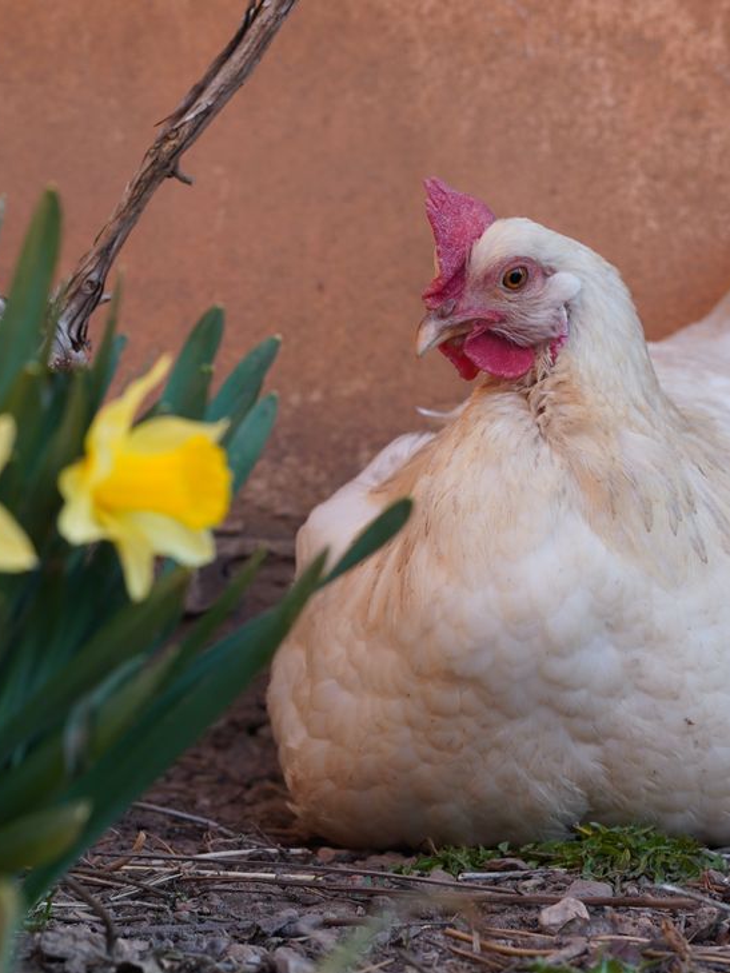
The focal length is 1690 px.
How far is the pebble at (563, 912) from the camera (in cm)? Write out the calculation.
Edge pixels: (538, 922), (587, 906)
True size ≈ 7.6 cm
Size in the image = √((587 − 538)² + (922 − 906)²) = 52 px
Depth = focal length × true size / size in the image = 1690 × 7.6 / 52 = 247.0 cm
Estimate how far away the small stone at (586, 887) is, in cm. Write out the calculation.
Edge pixels: (567, 888), (614, 894)
True size ≈ 7.3 cm
Size in the image = √((614 − 567)² + (894 − 888)²) = 47 px
Depth = focal length × true size / size in the image = 1690 × 7.3 / 47 = 262.5 cm
